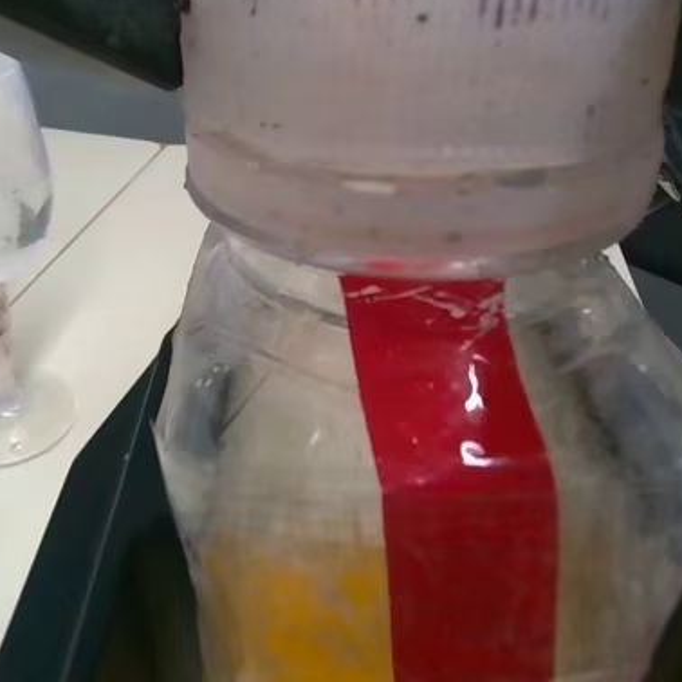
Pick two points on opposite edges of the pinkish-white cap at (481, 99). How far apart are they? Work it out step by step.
Actual span ≈ 4.2 cm
Edge pixels: (183, 99), (661, 99)
Span in the image = 661 − 183 = 478 px
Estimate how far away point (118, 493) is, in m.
0.062
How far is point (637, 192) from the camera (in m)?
0.064
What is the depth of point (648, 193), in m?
0.066
